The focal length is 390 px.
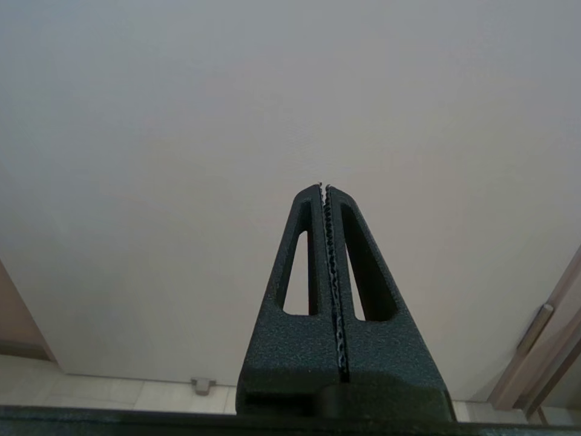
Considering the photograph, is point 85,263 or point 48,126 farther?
point 85,263

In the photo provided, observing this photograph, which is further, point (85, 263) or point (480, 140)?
point (85, 263)

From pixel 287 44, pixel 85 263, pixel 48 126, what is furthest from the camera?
pixel 85 263

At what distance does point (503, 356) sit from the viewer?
2.385ft

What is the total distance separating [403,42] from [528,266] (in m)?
0.389

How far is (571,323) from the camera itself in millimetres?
625

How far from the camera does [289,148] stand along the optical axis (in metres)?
0.501

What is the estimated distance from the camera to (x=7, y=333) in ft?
2.938

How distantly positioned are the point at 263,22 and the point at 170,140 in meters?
0.192

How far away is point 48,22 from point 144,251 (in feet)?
1.110

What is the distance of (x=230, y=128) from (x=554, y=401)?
2.598 feet

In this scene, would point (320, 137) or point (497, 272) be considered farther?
point (497, 272)

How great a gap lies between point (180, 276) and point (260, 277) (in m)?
0.136

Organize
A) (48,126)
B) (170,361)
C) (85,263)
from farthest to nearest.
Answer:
(170,361) > (85,263) > (48,126)

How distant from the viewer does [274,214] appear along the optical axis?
0.566 m

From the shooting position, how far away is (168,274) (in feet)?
2.136

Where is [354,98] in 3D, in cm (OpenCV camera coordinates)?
(7.5, -13.9, 45.5)

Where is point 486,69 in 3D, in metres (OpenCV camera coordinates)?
(0.209, -0.159, 0.417)

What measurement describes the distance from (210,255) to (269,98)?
27.3 centimetres

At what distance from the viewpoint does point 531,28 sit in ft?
1.271

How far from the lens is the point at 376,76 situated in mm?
437

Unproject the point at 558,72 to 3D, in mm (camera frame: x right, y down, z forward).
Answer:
(281, -153, 409)

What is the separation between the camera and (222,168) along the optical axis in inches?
20.78
